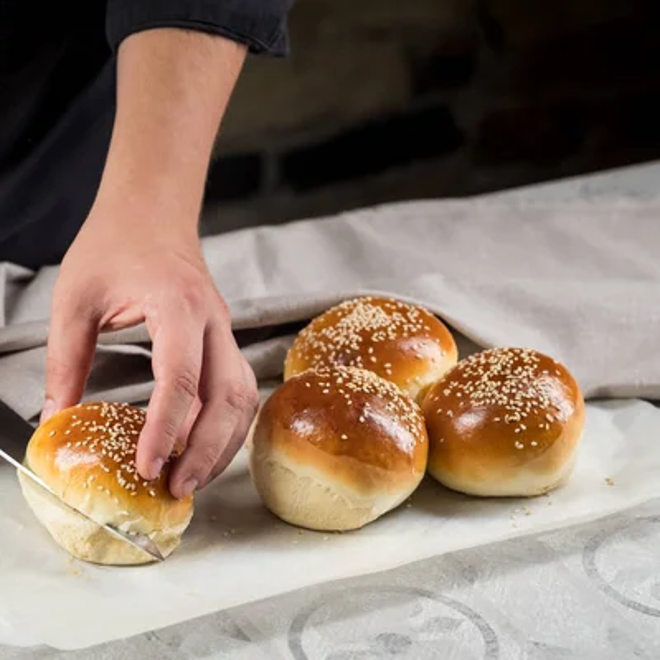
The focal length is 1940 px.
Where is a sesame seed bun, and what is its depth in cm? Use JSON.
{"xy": [337, 449], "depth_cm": 95.7}
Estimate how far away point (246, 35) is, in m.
1.115
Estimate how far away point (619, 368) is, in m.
1.090
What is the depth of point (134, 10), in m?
1.106
